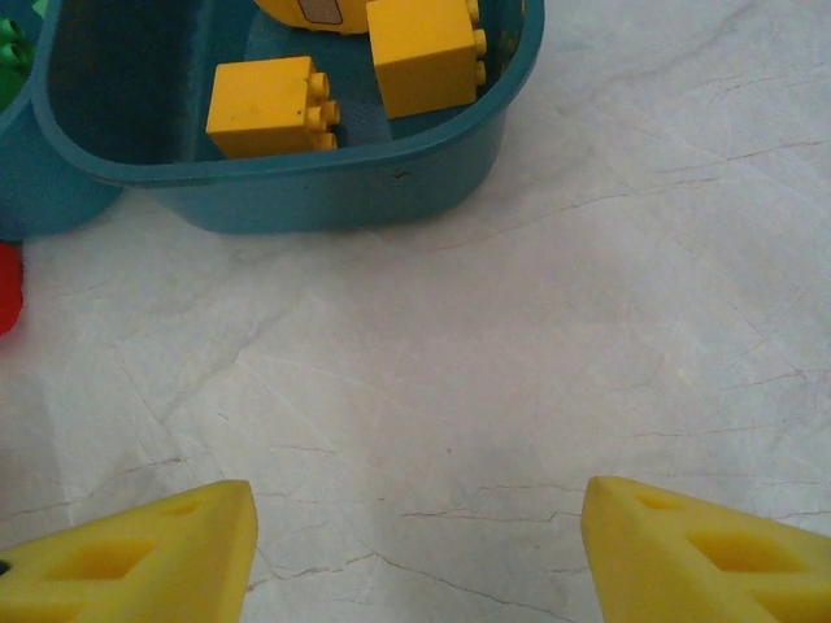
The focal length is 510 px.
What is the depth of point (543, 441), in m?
0.173
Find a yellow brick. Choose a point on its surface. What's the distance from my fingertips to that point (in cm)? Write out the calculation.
Where the fingertips would meet: at (417, 505), depth ≈ 9.3 cm
Yellow brick: at (273, 109), depth ≈ 18.9 cm
Ahead = object depth - fingertip depth = 18.9 - 9.3 = 9.6 cm
Right of the fingertips ≈ -5.2 cm
Down from the fingertips ≈ -11.1 cm
Straight-line distance = sqrt(ahead^2 + right^2 + down^2) = sqrt(9.6^2 + (-5.2)^2 + (-11.1)^2) = 15.6 cm
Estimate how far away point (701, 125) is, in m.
0.199
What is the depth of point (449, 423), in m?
0.180
